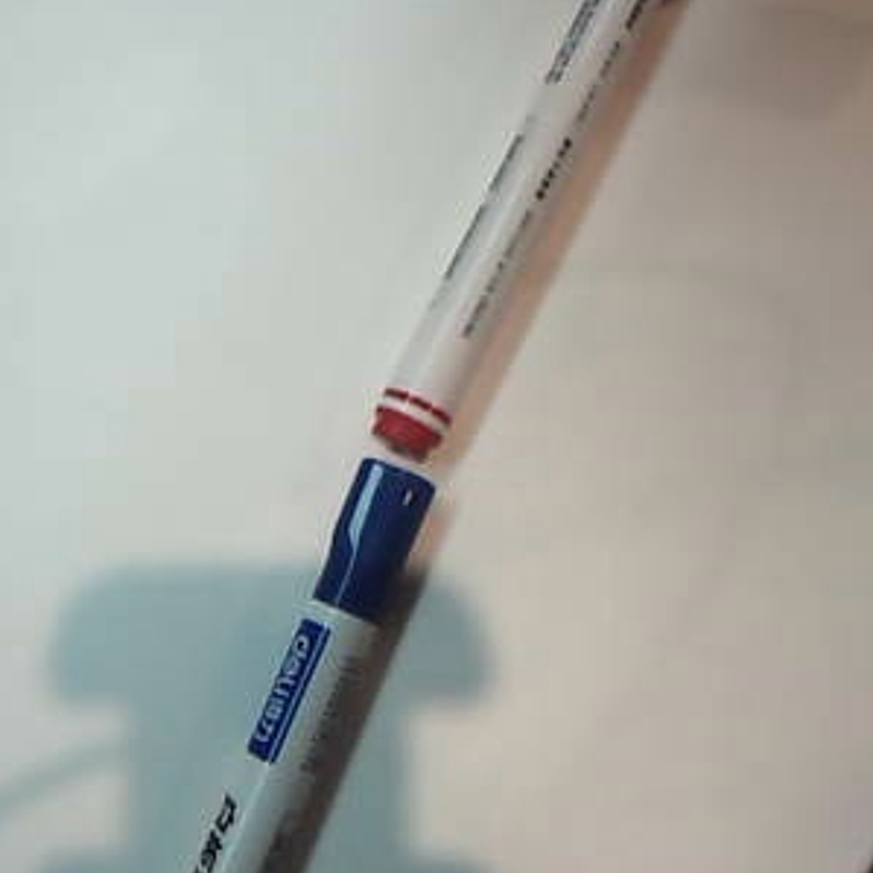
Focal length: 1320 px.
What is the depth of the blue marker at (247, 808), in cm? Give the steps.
Real size ~ 1.6 cm
Edge pixels: (218, 796), (294, 827)
Size in the image = sqrt((294 - 218)**2 + (827 - 796)**2) = 82 px
Distance = focal length * real size / size in the image = 1320 * 1.6 / 82 = 25.8 cm
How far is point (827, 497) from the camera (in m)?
0.264
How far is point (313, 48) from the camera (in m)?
0.298
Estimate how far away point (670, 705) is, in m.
0.261
